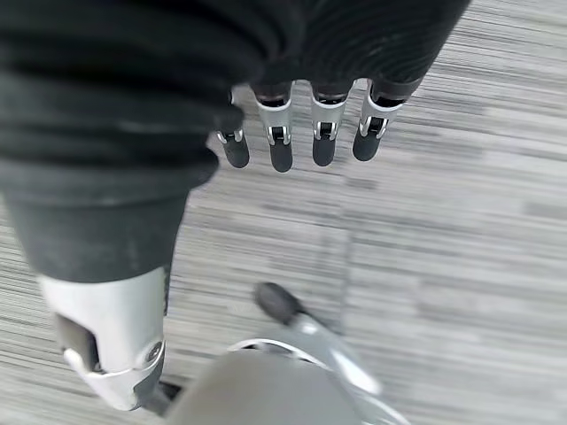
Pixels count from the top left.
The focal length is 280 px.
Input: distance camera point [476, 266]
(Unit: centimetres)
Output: 56.3 centimetres
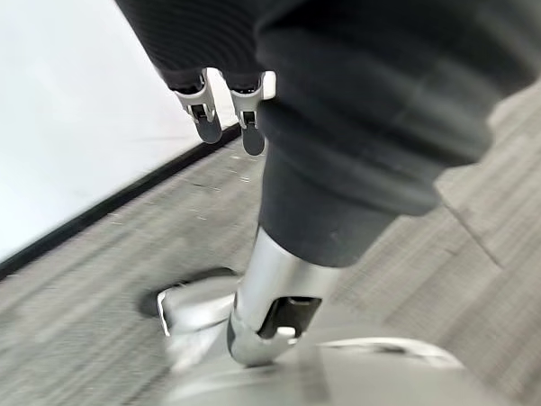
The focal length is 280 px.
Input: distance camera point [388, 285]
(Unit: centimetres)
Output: 61.3 centimetres
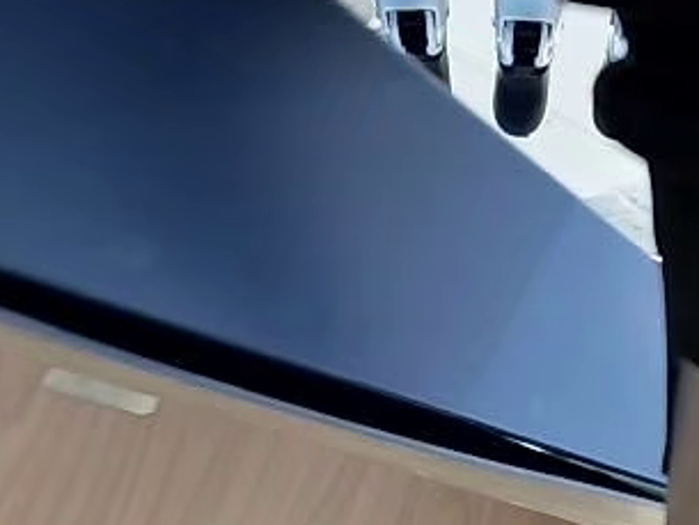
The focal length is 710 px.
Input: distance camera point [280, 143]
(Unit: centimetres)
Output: 8.2 centimetres
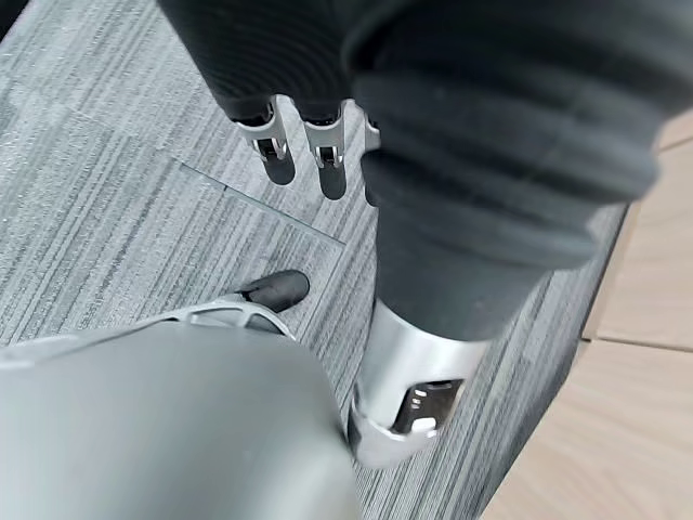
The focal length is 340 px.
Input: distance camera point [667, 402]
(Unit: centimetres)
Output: 47.5 centimetres
